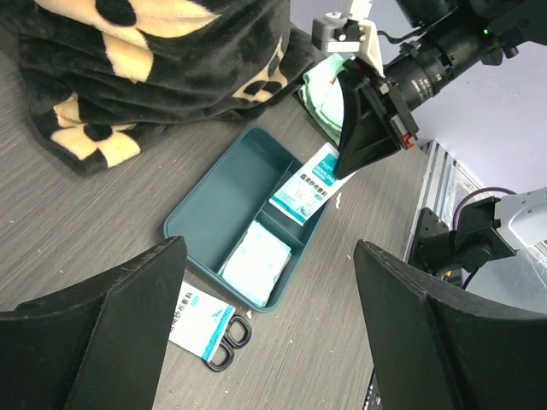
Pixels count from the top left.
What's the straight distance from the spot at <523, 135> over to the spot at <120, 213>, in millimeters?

Close to 753 millimeters.

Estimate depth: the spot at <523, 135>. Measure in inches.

About 26.4 inches.

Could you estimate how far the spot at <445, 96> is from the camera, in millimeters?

Depth: 681 millimeters.

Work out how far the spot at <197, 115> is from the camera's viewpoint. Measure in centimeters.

It's about 40.3 centimeters away.

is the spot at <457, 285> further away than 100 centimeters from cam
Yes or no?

No

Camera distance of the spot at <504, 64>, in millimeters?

I'd say 599 millimeters.

